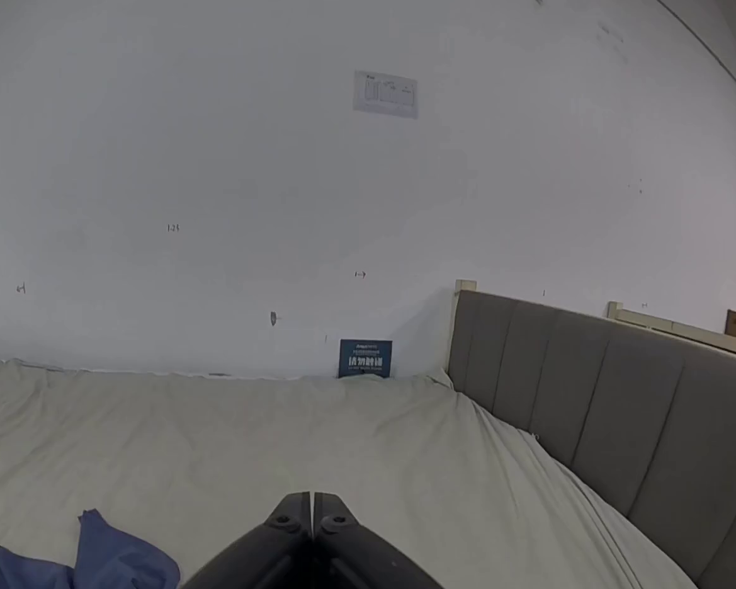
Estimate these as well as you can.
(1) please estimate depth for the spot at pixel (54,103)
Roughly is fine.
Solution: It's about 850 millimeters away.
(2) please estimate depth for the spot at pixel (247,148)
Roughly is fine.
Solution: It's about 1051 millimeters away.
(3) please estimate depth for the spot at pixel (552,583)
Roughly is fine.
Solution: It's about 303 millimeters away.
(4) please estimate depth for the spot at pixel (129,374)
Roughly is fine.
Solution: It's about 898 millimeters away.
